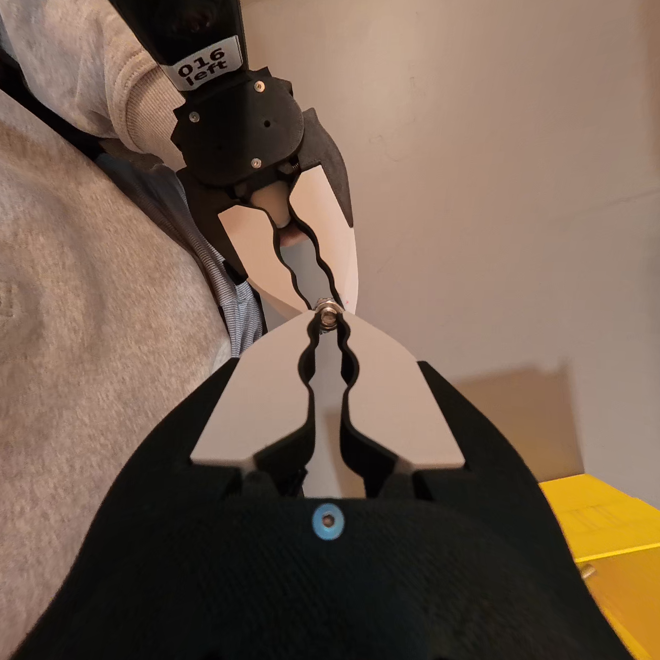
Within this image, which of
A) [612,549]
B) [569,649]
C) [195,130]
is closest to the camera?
[569,649]

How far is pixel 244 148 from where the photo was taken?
157 millimetres

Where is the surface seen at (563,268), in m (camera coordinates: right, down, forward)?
(0.260, -0.069, 0.309)

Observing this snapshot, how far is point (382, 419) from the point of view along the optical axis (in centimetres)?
7.5

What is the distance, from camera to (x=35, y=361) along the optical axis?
7.77 inches

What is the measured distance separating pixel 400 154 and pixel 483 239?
128mm

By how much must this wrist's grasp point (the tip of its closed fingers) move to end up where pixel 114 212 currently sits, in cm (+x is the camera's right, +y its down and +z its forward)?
(-21.7, -11.1, 13.5)

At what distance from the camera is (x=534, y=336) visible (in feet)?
1.04

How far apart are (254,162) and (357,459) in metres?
0.16

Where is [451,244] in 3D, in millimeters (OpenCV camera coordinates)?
(134, -94, 304)

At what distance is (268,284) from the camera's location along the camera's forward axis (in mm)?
168

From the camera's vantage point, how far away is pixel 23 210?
20.1cm

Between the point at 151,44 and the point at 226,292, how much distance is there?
0.892 ft

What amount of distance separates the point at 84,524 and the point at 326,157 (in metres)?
0.27

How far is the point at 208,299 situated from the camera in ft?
0.99

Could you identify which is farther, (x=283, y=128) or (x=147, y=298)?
(x=147, y=298)

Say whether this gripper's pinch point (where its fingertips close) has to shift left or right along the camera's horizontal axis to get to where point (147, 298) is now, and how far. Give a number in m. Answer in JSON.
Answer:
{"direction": "left", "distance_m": 0.185}

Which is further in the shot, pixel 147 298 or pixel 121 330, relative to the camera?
pixel 147 298

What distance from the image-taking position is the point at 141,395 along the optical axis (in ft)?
0.80

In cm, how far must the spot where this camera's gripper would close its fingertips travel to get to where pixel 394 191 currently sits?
21.9

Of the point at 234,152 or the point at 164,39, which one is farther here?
the point at 234,152

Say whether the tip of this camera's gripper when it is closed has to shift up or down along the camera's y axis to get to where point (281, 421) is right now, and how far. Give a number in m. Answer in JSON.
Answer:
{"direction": "down", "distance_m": 0.031}

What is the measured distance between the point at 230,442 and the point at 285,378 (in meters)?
0.03

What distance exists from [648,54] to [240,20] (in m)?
0.43

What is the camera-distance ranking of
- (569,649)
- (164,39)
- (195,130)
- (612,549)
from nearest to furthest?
1. (569,649)
2. (164,39)
3. (195,130)
4. (612,549)

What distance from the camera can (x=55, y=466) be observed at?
0.18 meters

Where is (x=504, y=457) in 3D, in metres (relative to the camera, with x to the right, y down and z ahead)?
(0.042, 0.031, 0.066)
